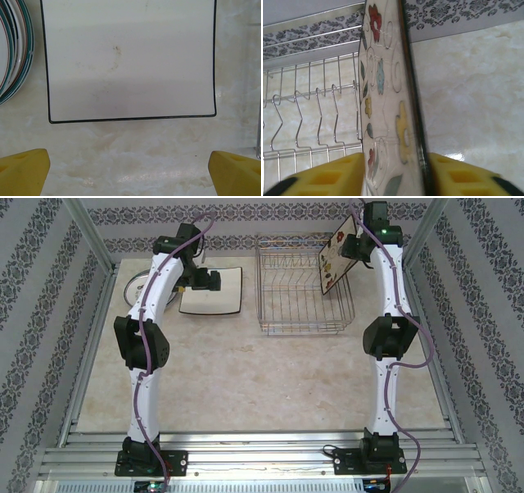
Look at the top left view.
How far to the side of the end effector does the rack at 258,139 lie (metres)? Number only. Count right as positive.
+0.214
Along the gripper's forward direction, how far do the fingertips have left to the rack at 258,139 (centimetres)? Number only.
13.9
